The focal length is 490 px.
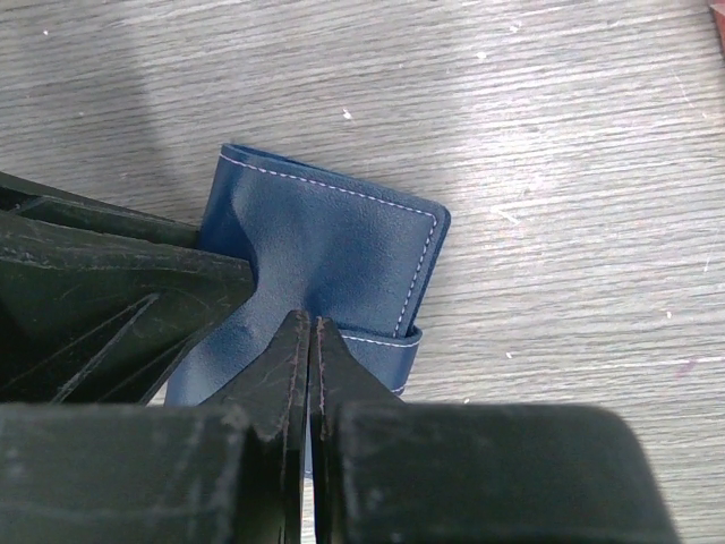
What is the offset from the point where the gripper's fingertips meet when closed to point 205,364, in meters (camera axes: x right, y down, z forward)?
(-0.037, 0.014, 0.013)

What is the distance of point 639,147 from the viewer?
165 mm

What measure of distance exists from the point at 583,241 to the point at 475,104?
0.060m

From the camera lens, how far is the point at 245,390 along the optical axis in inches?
3.43

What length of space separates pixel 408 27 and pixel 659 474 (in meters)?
0.190

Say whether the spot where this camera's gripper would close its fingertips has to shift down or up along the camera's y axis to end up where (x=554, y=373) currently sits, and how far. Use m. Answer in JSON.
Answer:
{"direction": "down", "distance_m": 0.020}

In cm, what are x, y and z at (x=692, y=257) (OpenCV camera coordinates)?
(11.2, -0.5, 17.5)

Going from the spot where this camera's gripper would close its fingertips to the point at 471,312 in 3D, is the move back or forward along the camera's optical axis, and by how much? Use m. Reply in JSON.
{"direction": "forward", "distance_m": 0.029}

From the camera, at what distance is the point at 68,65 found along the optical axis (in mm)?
149

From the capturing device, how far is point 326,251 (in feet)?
0.497

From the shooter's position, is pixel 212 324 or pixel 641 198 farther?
pixel 641 198

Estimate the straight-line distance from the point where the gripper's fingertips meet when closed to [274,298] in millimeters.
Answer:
16

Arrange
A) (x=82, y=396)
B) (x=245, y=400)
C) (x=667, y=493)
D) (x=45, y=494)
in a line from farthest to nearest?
(x=667, y=493) > (x=82, y=396) > (x=245, y=400) > (x=45, y=494)

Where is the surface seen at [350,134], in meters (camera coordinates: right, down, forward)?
(-0.004, -0.045, 0.159)

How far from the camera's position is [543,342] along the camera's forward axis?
18.2cm

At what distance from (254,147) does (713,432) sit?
7.82 inches

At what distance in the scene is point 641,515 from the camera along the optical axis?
3.2 cm

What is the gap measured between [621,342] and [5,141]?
0.740ft

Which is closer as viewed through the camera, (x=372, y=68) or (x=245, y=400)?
(x=245, y=400)

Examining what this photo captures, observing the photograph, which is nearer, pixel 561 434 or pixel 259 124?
pixel 561 434

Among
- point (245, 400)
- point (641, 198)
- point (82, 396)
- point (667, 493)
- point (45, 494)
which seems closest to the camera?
point (45, 494)

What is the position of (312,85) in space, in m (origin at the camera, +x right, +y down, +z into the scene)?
(-0.016, -0.059, 0.155)

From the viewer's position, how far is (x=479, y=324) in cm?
17.9

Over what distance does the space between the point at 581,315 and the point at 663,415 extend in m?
0.053

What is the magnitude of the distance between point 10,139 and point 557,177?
18.3 cm

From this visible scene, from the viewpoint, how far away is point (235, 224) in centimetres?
14.8

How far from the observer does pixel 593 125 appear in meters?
0.162
